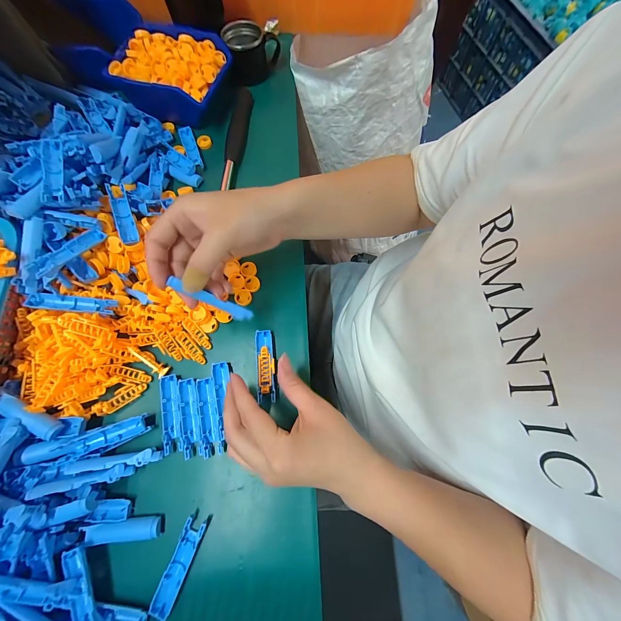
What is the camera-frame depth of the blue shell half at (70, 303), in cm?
29.0
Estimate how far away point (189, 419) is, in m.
0.283
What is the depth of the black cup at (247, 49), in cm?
41.6
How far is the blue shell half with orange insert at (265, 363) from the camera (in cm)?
29.9
